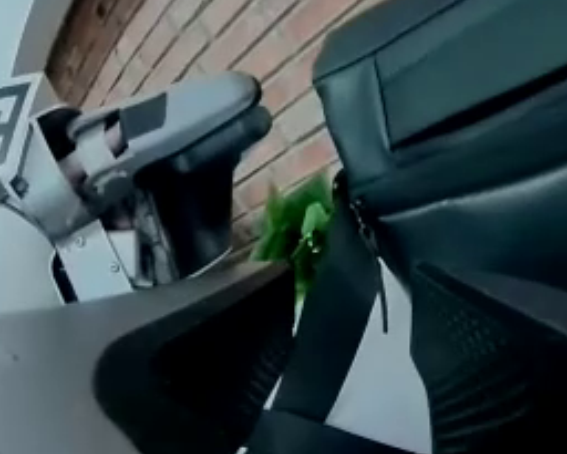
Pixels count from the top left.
- The point at (437, 218) closer than the point at (109, 195)?
- Yep.
- Tell me which of the black strap @ (326, 331) and the point at (419, 211) is more distant from the lens.
- The black strap @ (326, 331).
